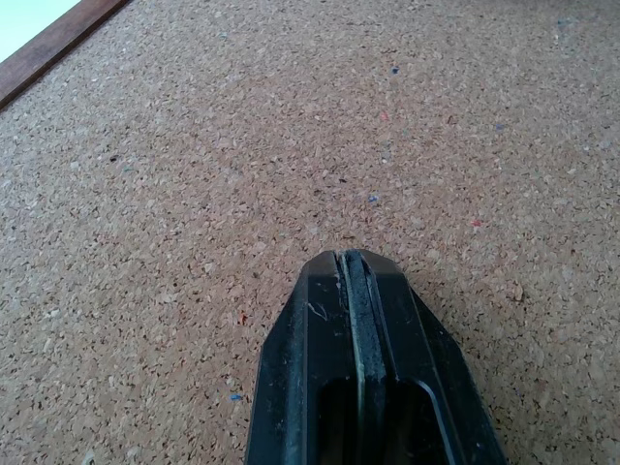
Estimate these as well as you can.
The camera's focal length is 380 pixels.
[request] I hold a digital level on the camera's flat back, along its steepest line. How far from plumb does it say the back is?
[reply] Around 61°.
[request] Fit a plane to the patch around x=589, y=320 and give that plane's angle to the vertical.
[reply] Around 90°.
